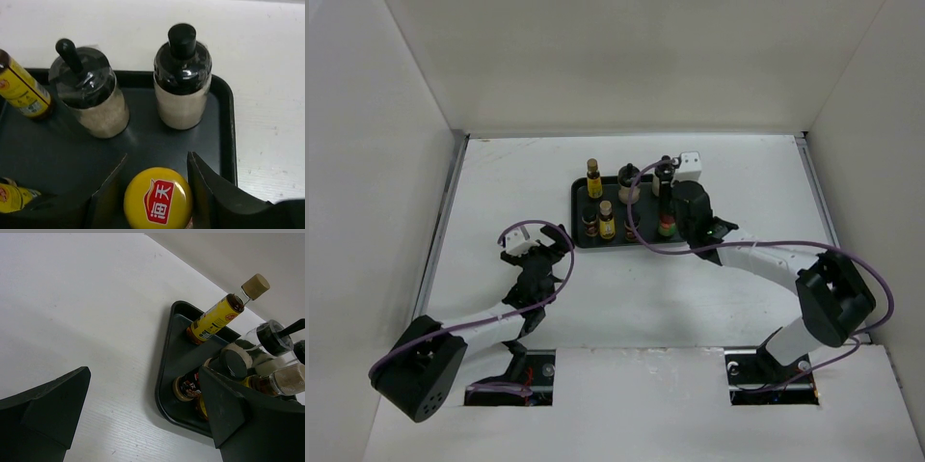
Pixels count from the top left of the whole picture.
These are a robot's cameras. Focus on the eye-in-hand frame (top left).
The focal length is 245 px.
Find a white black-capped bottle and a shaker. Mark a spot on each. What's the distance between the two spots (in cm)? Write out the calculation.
White black-capped bottle: at (182, 77), depth ~ 23.4 cm
Shaker: at (89, 97), depth ~ 23.7 cm
Offset across the image ~ 9.2 cm
Depth offset = 23.7 - 23.4 = 0.3 cm
Distance = sqrt(offset across the image**2 + depth offset**2) = sqrt(9.2**2 + 0.3**2) = 9.2 cm
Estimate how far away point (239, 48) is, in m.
0.383
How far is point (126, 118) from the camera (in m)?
0.323
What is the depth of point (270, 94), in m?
0.348
